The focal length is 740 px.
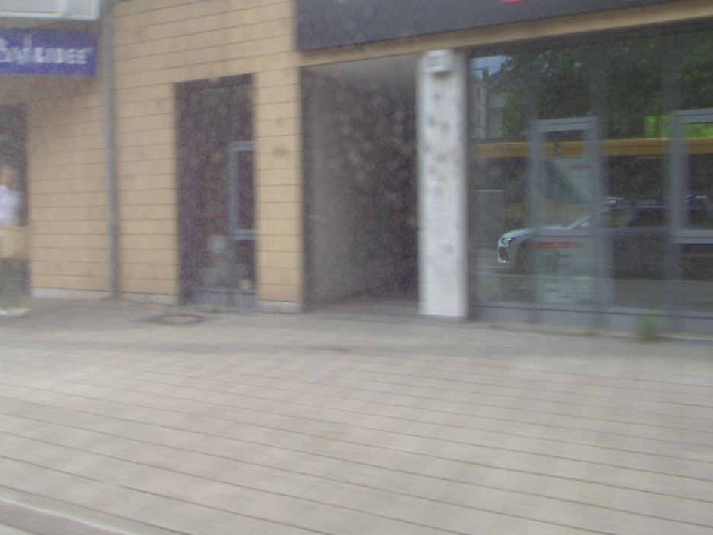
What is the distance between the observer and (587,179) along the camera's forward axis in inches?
381

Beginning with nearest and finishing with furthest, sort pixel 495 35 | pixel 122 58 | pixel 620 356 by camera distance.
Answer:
pixel 620 356 < pixel 495 35 < pixel 122 58

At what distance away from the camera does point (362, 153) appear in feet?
36.7

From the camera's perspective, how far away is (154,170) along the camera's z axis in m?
10.0

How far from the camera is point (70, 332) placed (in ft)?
25.9

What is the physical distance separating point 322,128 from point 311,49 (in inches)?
47.7

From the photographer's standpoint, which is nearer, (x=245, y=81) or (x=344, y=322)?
(x=344, y=322)

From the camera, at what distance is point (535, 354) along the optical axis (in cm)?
715

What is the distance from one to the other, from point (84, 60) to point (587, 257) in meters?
7.14

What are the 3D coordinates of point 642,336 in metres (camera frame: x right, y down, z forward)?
(2.68, 0.62, 7.82)

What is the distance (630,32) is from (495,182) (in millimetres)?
2780

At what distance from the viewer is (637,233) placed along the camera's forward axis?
15662mm

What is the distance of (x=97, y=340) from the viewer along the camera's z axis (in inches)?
298

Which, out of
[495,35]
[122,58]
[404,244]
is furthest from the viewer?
[404,244]

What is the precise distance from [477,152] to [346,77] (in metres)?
2.00

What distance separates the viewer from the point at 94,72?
1006 cm

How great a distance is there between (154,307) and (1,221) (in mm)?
2321

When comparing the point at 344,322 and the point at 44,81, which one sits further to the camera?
the point at 44,81

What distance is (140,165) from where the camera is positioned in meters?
10.1

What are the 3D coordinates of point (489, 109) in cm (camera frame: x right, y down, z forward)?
(171, -201, 1011)

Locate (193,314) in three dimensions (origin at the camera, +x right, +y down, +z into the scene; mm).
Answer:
(-2081, 594, 9344)

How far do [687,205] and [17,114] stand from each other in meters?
10.3
